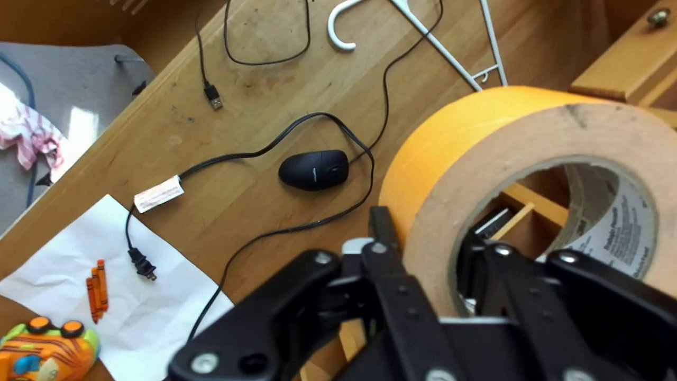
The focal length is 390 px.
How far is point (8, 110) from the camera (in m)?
1.099
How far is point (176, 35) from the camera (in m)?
0.775
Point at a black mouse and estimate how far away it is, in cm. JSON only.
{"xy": [313, 171], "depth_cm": 57.6}
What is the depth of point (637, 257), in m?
0.149
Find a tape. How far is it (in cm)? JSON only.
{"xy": [513, 131], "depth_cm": 12.4}
